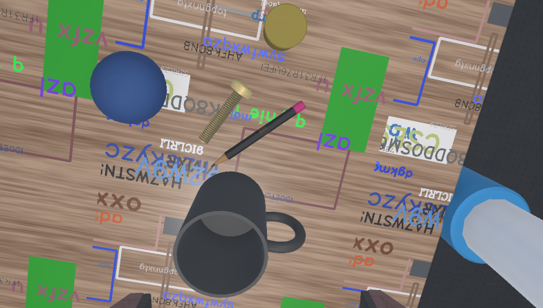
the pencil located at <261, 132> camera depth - 15.5 inches
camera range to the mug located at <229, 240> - 16.3 inches
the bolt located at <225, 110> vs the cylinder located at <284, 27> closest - The cylinder
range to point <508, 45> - 45.7 inches
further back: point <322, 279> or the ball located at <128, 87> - Point <322, 279>
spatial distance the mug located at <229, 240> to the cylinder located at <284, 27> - 8.9 inches
